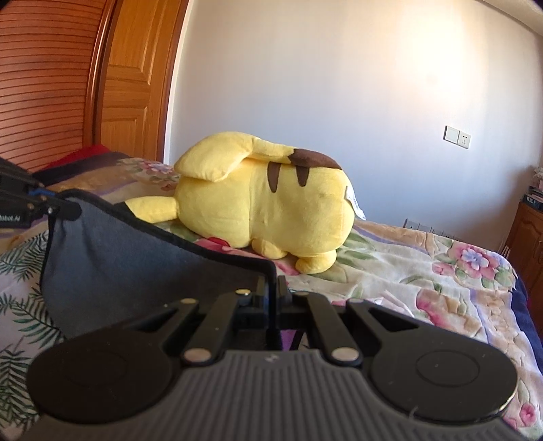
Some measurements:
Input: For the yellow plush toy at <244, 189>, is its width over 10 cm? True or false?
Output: true
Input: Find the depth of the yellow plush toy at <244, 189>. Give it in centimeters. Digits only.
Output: 48.4
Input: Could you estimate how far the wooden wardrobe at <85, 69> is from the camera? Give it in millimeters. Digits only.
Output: 570
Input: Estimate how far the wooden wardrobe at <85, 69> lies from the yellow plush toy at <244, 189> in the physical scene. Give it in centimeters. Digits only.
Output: 77.1
